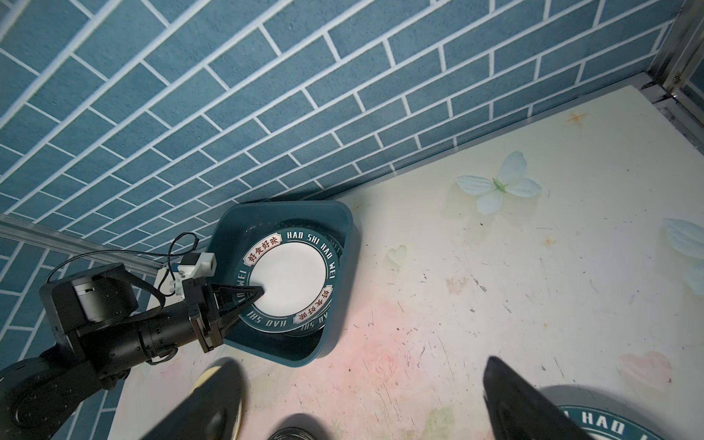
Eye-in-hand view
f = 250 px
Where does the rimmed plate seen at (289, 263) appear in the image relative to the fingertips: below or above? above
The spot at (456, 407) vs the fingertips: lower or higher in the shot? lower
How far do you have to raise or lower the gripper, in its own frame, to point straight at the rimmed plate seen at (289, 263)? 16.5 centimeters down
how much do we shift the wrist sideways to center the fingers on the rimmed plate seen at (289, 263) 12.1 centimeters to the left
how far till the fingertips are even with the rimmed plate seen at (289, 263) 30.9 centimeters
